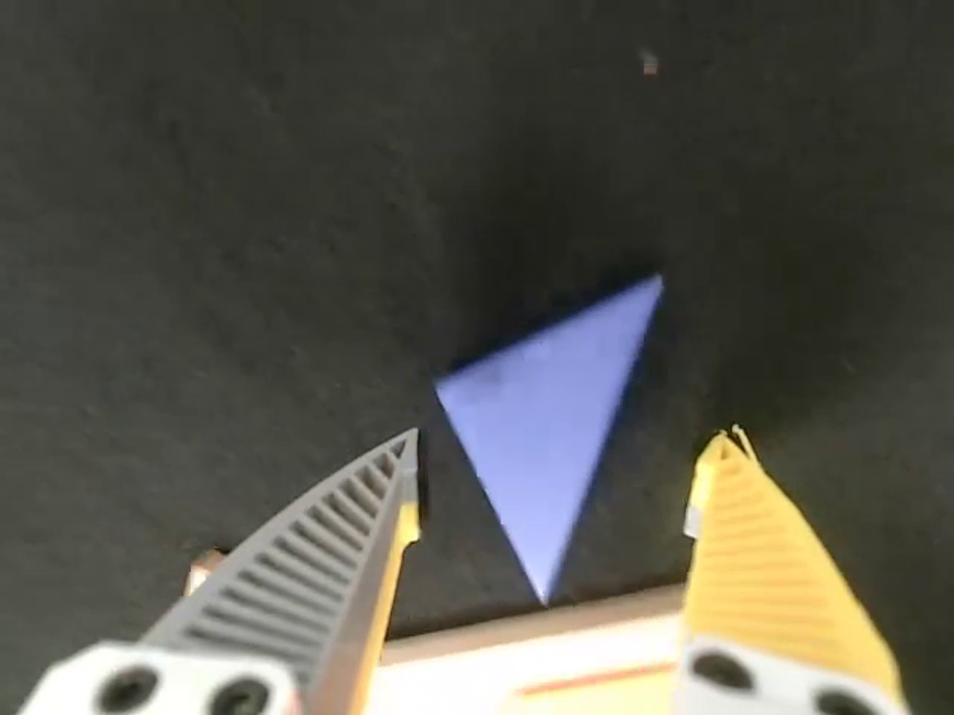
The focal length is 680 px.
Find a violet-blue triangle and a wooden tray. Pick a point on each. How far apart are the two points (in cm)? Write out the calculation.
Violet-blue triangle: at (544, 408), depth ≈ 13.2 cm
Wooden tray: at (582, 641), depth ≈ 14.2 cm
Offset across the image ≈ 5.0 cm
Depth offset = 14.2 − 13.2 = 1.0 cm
Straight-line distance = √(offset across the image² + depth offset²) = √(5.0² + 1.0²) = 5.1 cm
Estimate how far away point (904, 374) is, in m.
0.116
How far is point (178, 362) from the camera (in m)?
0.145
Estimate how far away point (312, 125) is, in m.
0.122
